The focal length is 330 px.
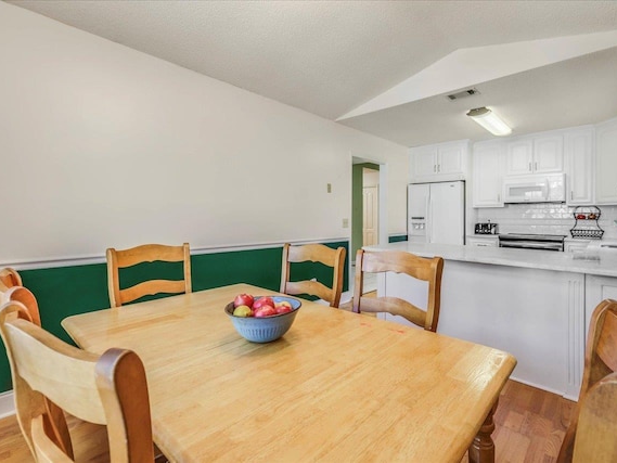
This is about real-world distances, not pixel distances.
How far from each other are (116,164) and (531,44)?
128 inches

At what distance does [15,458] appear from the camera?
164 cm

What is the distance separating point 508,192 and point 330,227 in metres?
2.63

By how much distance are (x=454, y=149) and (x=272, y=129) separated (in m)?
2.95

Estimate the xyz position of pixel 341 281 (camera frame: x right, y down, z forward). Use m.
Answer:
(0.16, 0.24, 1.58)

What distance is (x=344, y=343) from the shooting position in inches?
40.9

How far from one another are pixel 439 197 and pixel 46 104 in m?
4.67

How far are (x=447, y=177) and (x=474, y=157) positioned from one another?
0.49 metres

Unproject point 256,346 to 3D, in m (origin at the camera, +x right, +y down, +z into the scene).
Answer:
(-0.16, 0.35, 1.03)

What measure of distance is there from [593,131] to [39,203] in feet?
18.4

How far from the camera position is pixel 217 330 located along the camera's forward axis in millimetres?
1179

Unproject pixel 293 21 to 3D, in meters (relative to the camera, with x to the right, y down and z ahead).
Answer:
(-0.10, -1.47, 2.31)

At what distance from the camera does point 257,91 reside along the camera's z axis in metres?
3.22

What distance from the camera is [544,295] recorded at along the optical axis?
2021mm

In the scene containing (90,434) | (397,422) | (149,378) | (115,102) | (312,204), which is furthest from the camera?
(312,204)

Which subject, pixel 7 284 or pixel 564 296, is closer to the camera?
pixel 7 284

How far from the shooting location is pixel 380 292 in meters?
2.83

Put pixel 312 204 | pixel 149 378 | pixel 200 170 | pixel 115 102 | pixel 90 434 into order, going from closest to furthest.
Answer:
pixel 149 378 < pixel 90 434 < pixel 115 102 < pixel 200 170 < pixel 312 204

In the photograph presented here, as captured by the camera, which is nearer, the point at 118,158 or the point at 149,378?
the point at 149,378

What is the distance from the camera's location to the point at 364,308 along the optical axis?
1511mm

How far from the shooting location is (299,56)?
2.73 meters

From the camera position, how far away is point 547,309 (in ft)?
6.62

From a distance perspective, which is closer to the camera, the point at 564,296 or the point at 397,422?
the point at 397,422
